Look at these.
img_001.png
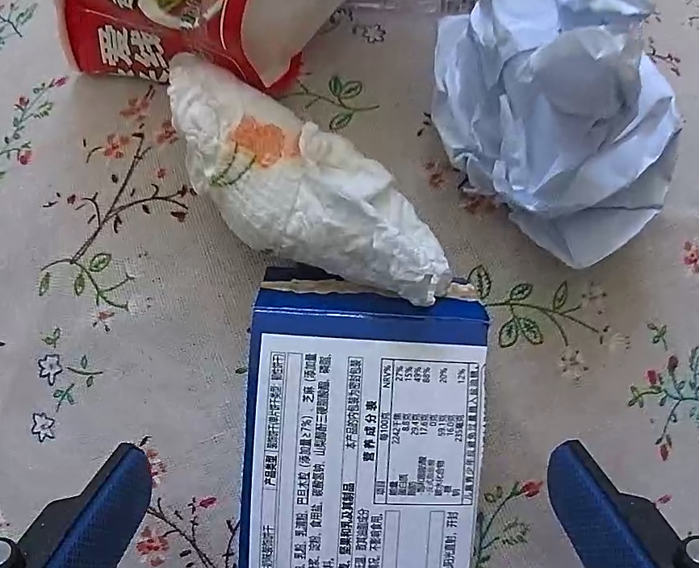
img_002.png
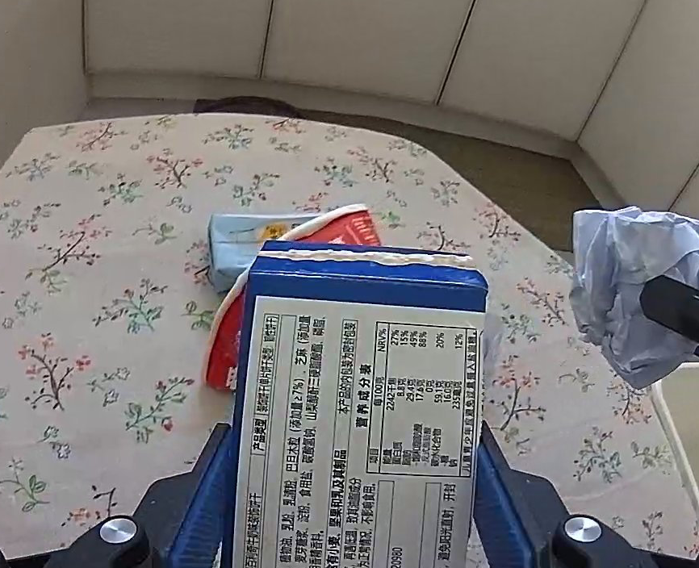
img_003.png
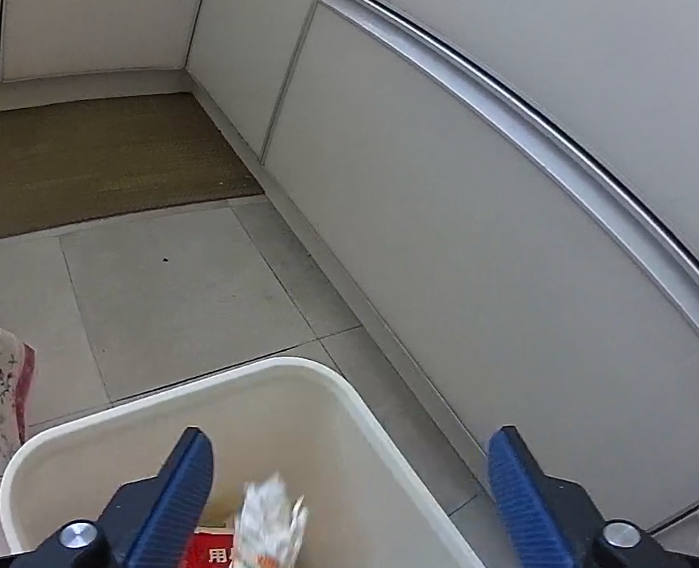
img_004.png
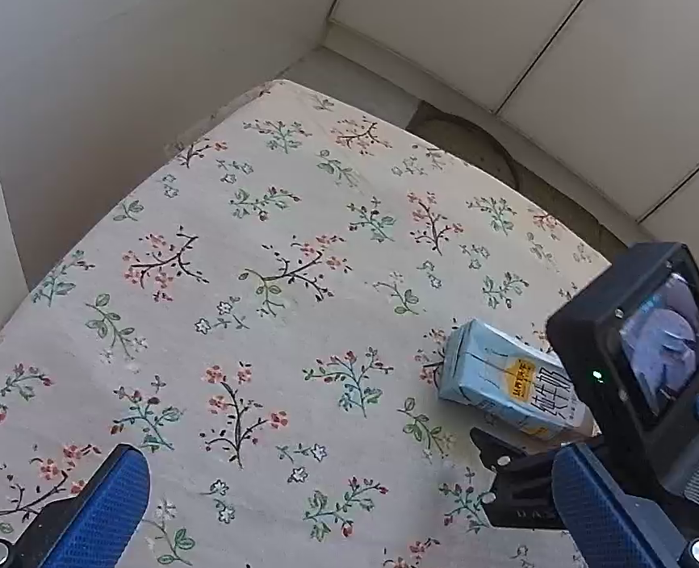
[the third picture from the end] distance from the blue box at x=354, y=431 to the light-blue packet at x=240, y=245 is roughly 0.262 meters
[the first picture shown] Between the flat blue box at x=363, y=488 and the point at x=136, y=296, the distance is 0.084 meters.
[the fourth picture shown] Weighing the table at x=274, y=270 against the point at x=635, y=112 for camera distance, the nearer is the table at x=274, y=270.
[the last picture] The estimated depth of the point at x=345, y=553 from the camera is 0.247 meters.
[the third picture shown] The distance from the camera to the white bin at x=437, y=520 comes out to 0.268 meters.
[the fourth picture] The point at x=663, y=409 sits 0.164 meters from the camera.
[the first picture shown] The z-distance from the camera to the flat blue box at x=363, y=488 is 0.107 meters.
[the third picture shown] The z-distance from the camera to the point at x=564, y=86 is 0.384 meters.
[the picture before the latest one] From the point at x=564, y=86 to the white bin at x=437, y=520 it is 0.361 meters.
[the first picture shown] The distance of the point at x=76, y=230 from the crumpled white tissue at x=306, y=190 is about 0.081 meters.
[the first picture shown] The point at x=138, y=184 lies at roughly 0.146 meters from the camera.
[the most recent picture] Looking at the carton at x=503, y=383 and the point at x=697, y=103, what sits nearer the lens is the carton at x=503, y=383.
